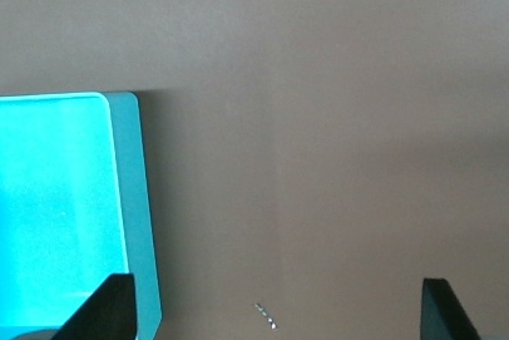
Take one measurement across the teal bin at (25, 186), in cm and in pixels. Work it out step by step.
Actual size ≈ 31.1 cm
Opposite edges: (23, 97), (35, 330)
Apparent size = √((35 − 23)² + (330 − 97)²) = 233 px
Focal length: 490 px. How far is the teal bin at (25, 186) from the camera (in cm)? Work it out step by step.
Distance from the camera = focal length × actual size ÷ apparent size = 490 × 31.1 ÷ 233 = 65.4 cm
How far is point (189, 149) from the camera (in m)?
0.60
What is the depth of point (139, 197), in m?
0.58
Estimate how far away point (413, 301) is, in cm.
62.0
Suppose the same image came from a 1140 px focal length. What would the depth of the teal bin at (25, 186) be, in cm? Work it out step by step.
Distance from the camera = focal length × actual size ÷ apparent size = 1140 × 31.1 ÷ 233 = 152.2 cm
